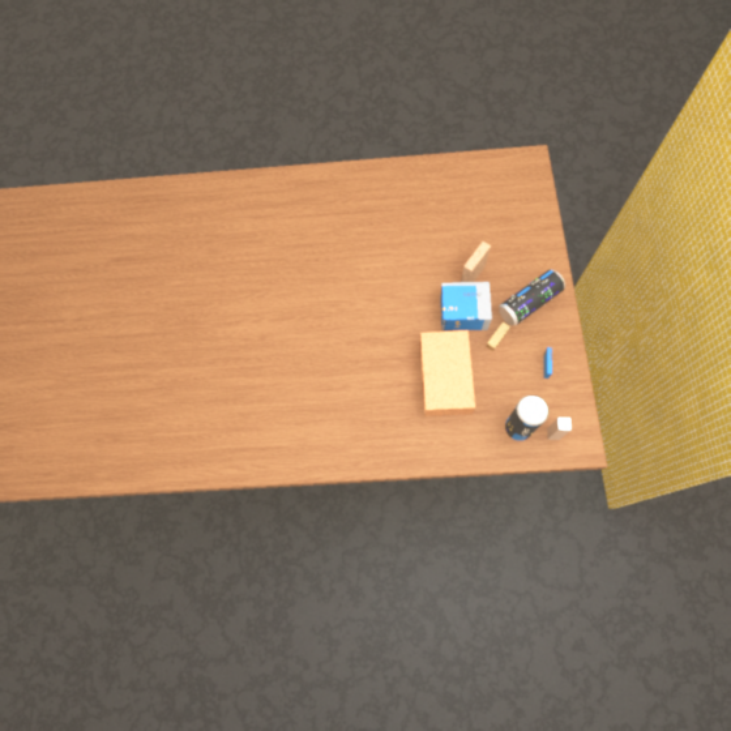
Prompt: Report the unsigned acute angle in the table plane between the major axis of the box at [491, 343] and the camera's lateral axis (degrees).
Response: about 52°

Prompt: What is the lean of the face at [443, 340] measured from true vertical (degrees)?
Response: about 90°

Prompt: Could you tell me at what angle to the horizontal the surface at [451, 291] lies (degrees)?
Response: about 0°

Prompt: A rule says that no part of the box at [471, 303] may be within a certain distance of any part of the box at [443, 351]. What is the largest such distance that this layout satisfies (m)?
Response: about 0.02 metres

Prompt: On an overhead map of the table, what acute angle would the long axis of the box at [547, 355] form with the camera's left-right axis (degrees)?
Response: about 84°

